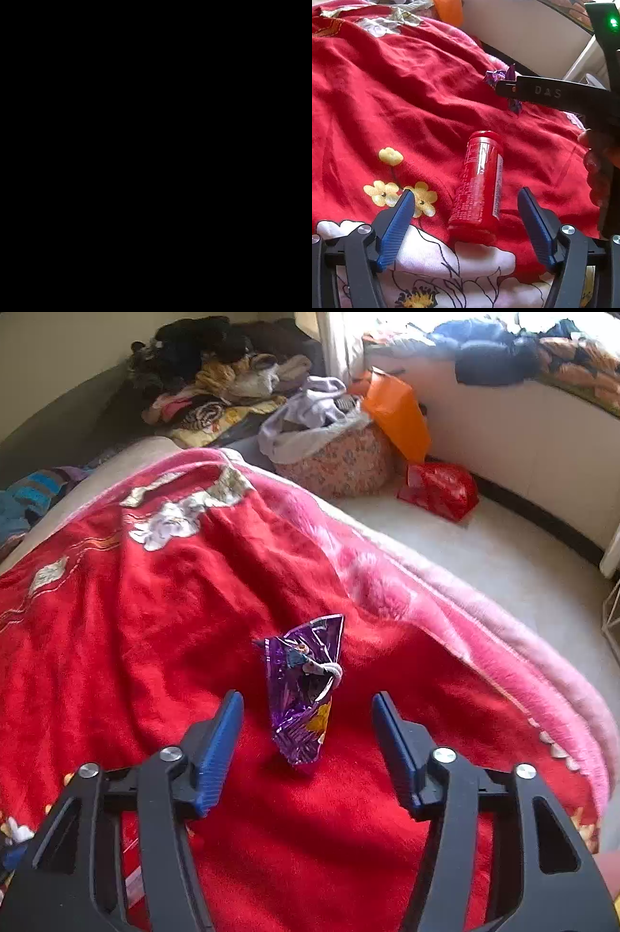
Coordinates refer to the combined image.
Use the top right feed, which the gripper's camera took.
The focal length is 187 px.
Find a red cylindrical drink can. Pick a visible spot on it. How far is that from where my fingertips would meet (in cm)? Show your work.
Where the fingertips would meet: at (463, 196), depth ≈ 13.1 cm
Red cylindrical drink can: at (479, 185), depth ≈ 12.5 cm
Ahead = object depth - fingertip depth = 12.5 - 13.1 = -0.6 cm
Right of the fingertips ≈ 1.1 cm
Down from the fingertips ≈ -0.9 cm
Straight-line distance = sqrt(ahead^2 + right^2 + down^2) = sqrt((-0.6)^2 + 1.1^2 + (-0.9)^2) = 1.5 cm
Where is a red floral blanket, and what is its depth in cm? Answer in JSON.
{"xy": [343, 100], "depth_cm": 14.6}
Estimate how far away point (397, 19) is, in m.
0.31
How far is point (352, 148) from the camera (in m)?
0.13
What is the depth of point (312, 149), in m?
0.11
